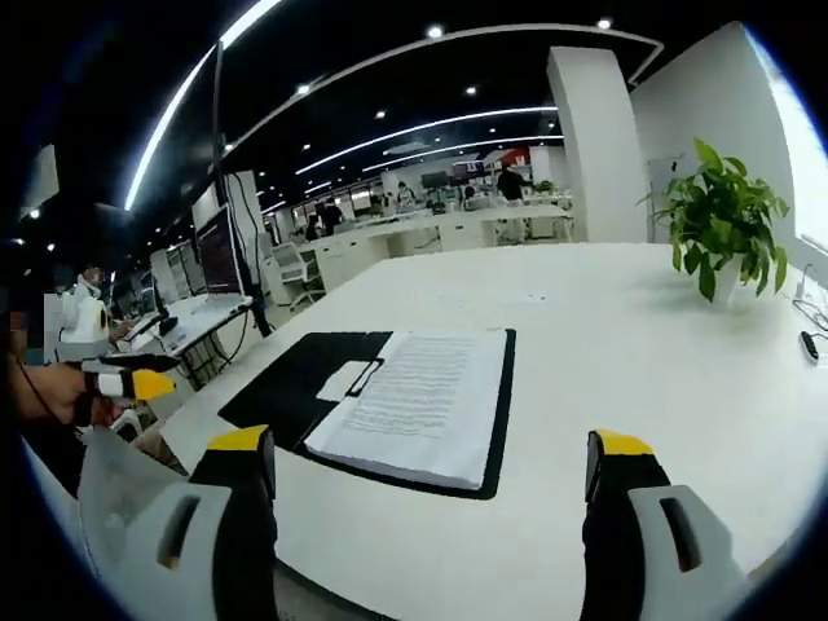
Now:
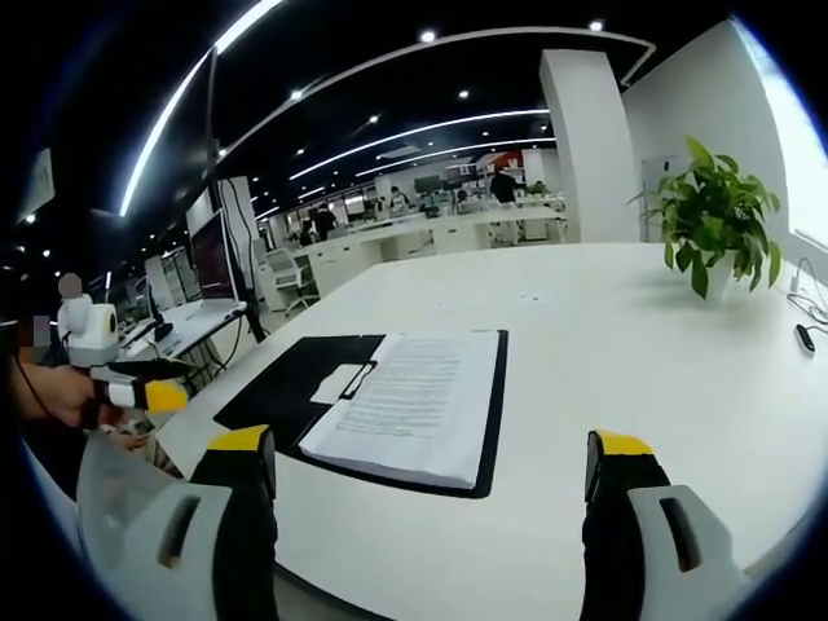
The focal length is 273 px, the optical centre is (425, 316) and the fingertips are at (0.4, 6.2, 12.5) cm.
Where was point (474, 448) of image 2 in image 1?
[480, 448]
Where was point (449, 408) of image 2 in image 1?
[456, 407]
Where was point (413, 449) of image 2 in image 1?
[419, 449]
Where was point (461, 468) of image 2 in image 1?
[467, 468]
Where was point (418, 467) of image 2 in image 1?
[424, 467]
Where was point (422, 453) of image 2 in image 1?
[428, 453]
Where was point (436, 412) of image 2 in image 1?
[443, 411]
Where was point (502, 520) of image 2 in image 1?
[507, 521]
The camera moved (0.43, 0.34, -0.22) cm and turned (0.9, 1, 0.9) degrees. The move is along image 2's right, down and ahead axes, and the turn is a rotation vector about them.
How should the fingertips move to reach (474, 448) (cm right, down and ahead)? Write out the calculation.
Match in image 1: (480, 448)
Lens distortion: small
Corrected for the turn = (480, 448) rotated by (-0.9, -1, -0.9) degrees = (478, 452)
Parallax in x = 478 − 474 = 4 px, too small to triangulate
Depth ≈ 25.2 cm
Right of the camera ≈ 5.0 cm
Down from the camera ≈ 13.4 cm
From the fingertips = (right, down, depth) − fingertips = (5.0, 13.4, 25.2) − (0.4, 6.2, 12.5) = (4.6, 7.2, 12.7) cm
Between the fingers? no
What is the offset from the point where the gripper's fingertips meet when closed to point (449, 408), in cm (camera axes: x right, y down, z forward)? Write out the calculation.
Match in image 1: (456, 407)
Lens distortion: small
Corrected for the turn = (456, 407) rotated by (-0.9, -1, -0.9) degrees = (453, 411)
Parallax in x = 453 − 449 = 4 px, too small to triangulate
Depth ≈ 31.8 cm
Right of the camera ≈ 3.0 cm
Down from the camera ≈ 11.2 cm
From the fingertips = (right, down, depth) − fingertips = (3.0, 11.2, 31.8) − (0.4, 6.2, 12.5) = (2.6, 5.0, 19.3) cm
Between the fingers? no
